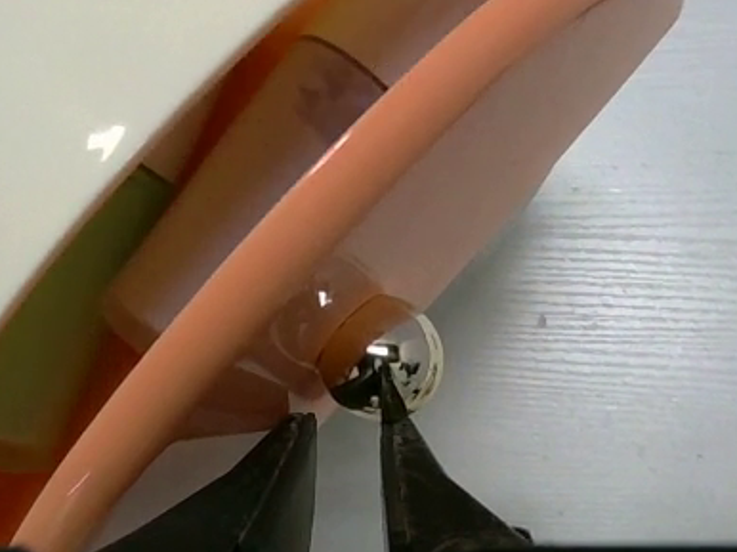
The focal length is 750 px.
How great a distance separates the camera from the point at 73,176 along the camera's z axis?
116mm

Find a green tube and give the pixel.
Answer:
(65, 331)

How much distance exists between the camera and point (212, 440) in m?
0.127

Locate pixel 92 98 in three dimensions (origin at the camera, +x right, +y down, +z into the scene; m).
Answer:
(-0.043, -0.027, 0.118)

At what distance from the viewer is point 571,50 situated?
130 mm

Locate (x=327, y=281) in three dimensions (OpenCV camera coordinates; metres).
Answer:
(-0.006, 0.001, 0.116)

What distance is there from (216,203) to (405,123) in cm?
4.9

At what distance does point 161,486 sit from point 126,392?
2.4cm

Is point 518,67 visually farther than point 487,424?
No

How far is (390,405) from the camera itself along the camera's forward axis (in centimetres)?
13.4

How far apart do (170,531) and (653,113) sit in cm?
32.5

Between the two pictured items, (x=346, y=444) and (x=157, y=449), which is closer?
(x=157, y=449)

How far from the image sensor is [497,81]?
11.1 cm

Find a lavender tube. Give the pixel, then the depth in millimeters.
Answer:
(333,83), 141 millimeters

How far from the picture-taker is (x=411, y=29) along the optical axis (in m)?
0.140

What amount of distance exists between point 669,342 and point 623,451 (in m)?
0.052

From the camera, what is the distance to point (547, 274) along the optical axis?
34.4 cm

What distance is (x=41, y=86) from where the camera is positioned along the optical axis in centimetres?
12.1

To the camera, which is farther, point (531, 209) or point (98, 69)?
point (531, 209)
